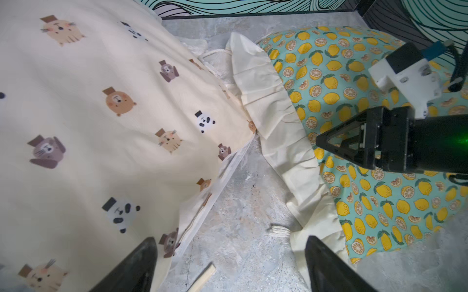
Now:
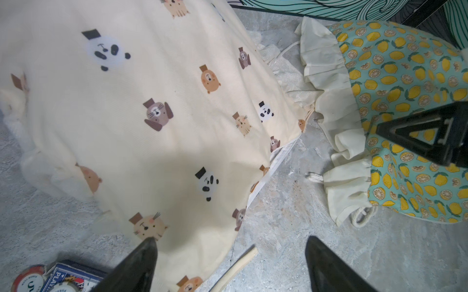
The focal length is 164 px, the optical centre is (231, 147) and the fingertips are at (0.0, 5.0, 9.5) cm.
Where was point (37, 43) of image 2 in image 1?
out of view
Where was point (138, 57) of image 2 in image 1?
[16, 95]
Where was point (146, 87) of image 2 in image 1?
[30, 125]
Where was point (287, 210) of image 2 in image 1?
[246, 218]
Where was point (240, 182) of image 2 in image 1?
[168, 204]
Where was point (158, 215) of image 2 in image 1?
[52, 262]
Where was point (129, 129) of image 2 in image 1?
[9, 173]
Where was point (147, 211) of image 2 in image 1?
[37, 260]
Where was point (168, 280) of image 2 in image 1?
out of view
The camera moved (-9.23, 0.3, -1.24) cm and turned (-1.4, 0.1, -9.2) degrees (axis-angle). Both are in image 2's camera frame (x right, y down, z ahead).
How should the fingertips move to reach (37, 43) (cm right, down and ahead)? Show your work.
In image 1: out of view, so can't triangulate
Estimated depth ≈ 12.3 cm
Right of the camera ≈ -14.6 cm
Down from the camera ≈ -7.3 cm
Offset = (right, down, depth) - fingertips = (-14.6, -7.3, 12.3) - (0.0, 5.0, 9.5) = (-14.6, -12.3, 2.8) cm
Between the fingers? no
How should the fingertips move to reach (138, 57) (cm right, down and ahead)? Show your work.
In image 1: (16, 95)
Lens distortion: small
With the camera's turn undone = (16, 95) rotated by (1.4, -0.1, 9.2) degrees = (24, 56)
Disparity in x = 24 - 138 = -114 px
Pixels from centre = 24 - 231 = -207 px
Depth = (focal length × move right - pixels from centre × move ahead) / disparity = (164 × (-9.23) - (-207) × (-1.24)) / (-114) = (-1513.72 - 256.68) / (-114) = -1770.4 / (-114) = 15.5 cm
Right of the camera ≈ -8.8 cm
Down from the camera ≈ -8.0 cm
Offset = (right, down, depth) - fingertips = (-8.8, -8.0, 15.5) - (0.0, 5.0, 9.5) = (-8.8, -13.0, 6.0) cm
Between the fingers? no
